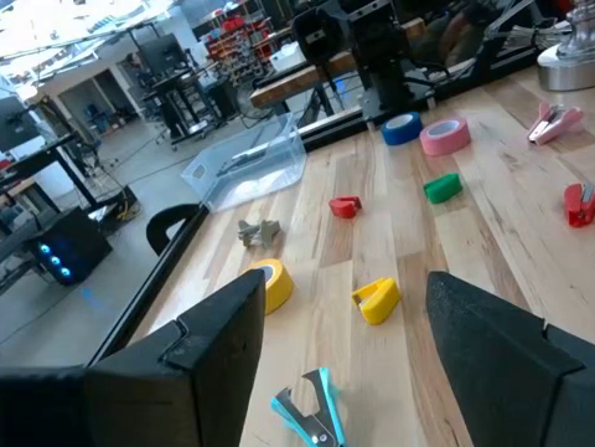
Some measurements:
### how far to strafe and how far to raise or lower to aim at the small metal-clawed stapler remover @ (317, 427)
(Unit: cm) Use signs: + is right and down.
-0.8, 15.0

### The small metal-clawed stapler remover @ (317, 427) — how far ahead of the fingertips along the approach axis in cm?
9.8

